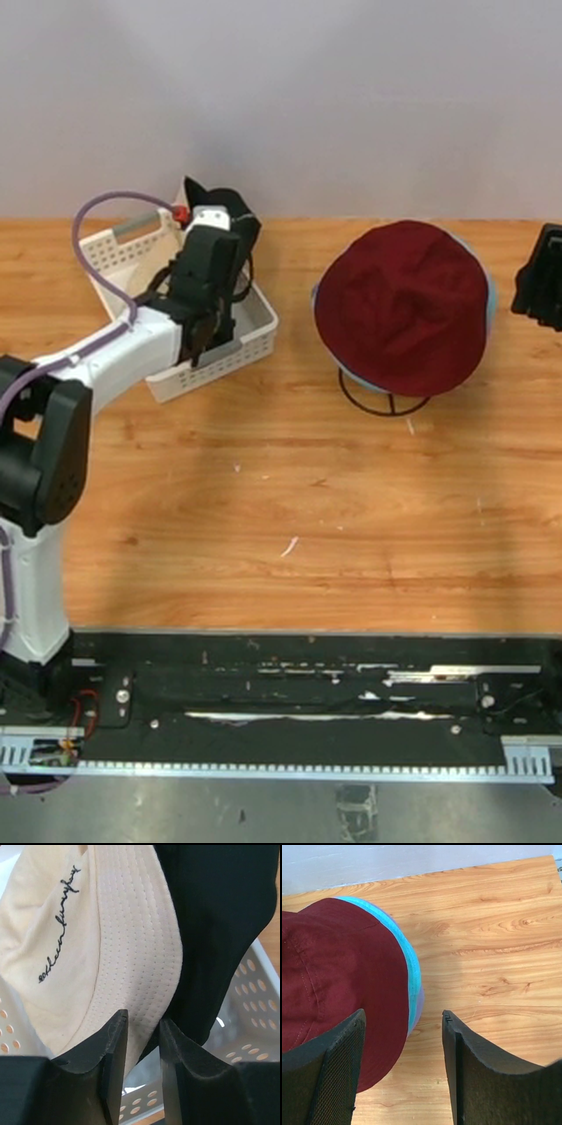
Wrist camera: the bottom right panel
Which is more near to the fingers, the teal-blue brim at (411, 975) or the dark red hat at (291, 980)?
the dark red hat
